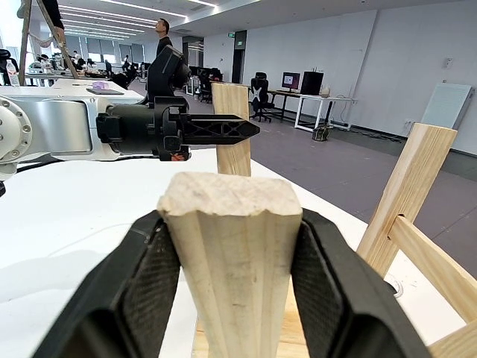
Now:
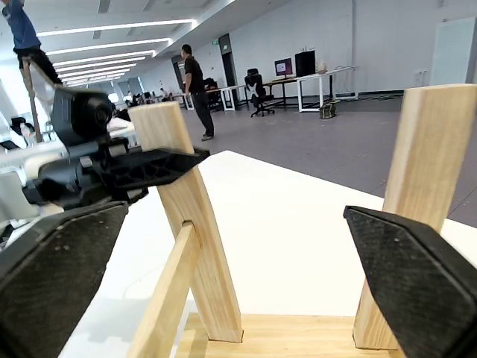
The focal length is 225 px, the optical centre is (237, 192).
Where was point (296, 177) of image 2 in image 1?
[296, 190]
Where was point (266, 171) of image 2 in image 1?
[268, 176]
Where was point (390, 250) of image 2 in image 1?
on the gripper
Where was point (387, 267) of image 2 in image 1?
on the gripper
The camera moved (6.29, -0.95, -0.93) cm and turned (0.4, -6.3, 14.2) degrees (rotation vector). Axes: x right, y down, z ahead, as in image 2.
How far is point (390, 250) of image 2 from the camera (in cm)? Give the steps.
Same point in image 1: it moves with the camera, so can't triangulate
Depth ~ 7.0 cm
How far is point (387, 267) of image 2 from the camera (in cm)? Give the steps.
Same point in image 1: it moves with the camera, so can't triangulate
Depth ~ 7.1 cm
